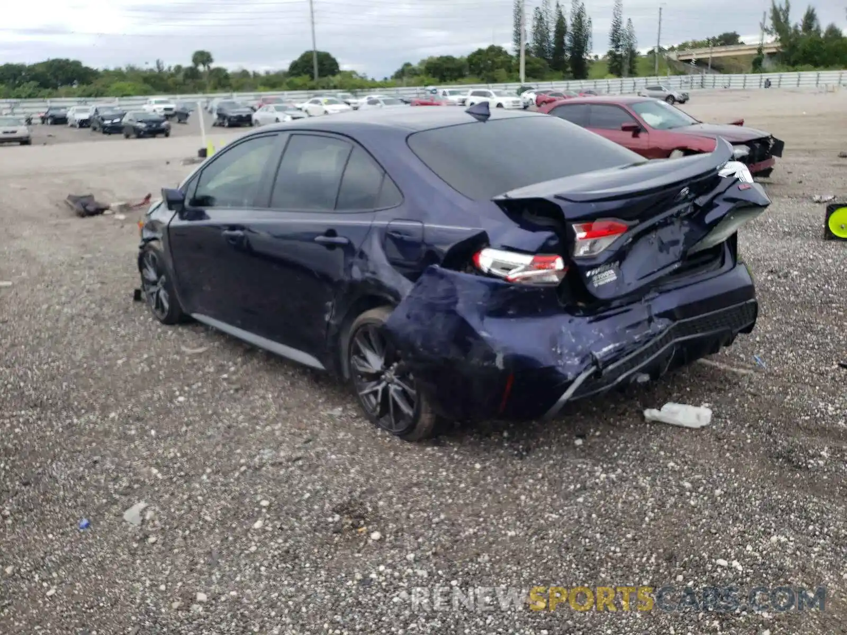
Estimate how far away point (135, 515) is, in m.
3.63
